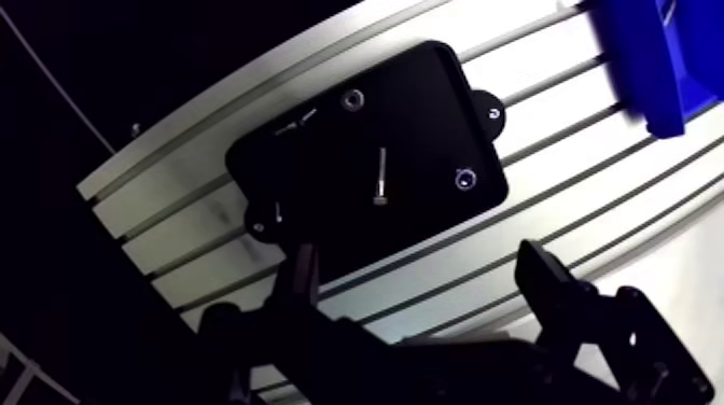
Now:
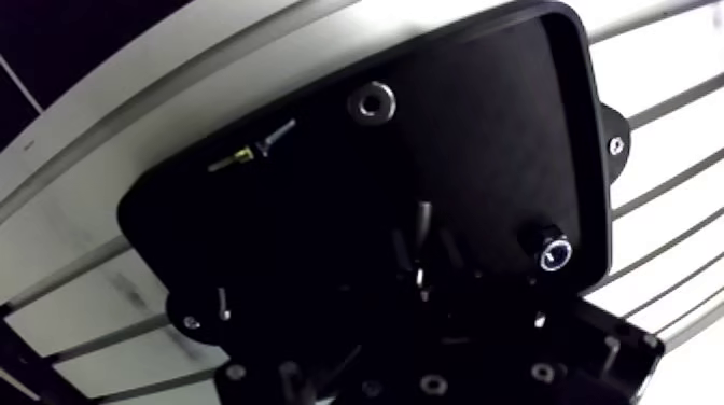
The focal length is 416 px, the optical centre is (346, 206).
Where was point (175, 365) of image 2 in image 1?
[245, 267]
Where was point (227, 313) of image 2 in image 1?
[280, 218]
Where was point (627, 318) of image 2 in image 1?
[550, 240]
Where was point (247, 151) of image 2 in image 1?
[293, 124]
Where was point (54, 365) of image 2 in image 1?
[152, 281]
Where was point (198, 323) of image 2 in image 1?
[263, 226]
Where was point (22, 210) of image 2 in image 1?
[155, 165]
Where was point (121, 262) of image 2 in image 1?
[217, 194]
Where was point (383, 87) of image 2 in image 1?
[357, 91]
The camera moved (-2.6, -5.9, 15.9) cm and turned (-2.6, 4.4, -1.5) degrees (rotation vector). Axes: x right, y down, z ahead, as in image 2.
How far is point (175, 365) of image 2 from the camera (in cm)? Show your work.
In image 1: (245, 267)
Lens distortion: too large to triangulate
Depth ≈ 22.5 cm
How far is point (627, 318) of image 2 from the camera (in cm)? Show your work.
In image 1: (550, 240)
Lens distortion: too large to triangulate
Depth ≈ 24.0 cm
